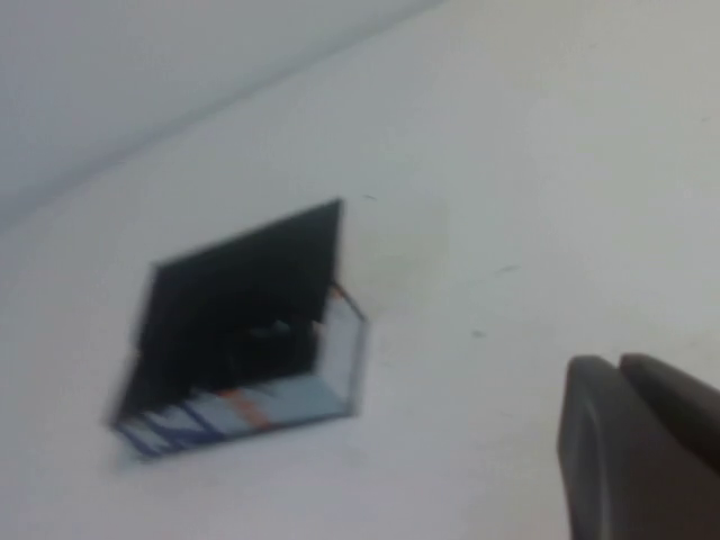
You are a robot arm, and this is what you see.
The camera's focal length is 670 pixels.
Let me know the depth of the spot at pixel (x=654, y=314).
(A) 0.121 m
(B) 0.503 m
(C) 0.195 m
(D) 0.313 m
D
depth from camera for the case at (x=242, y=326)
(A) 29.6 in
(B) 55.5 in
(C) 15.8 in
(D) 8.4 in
C
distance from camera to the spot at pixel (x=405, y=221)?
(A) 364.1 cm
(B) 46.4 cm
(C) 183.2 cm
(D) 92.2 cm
B
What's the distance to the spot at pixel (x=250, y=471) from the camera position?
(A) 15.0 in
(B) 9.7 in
A
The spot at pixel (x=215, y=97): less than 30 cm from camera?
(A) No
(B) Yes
A
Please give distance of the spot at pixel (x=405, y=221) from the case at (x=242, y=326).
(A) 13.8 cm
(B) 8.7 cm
A
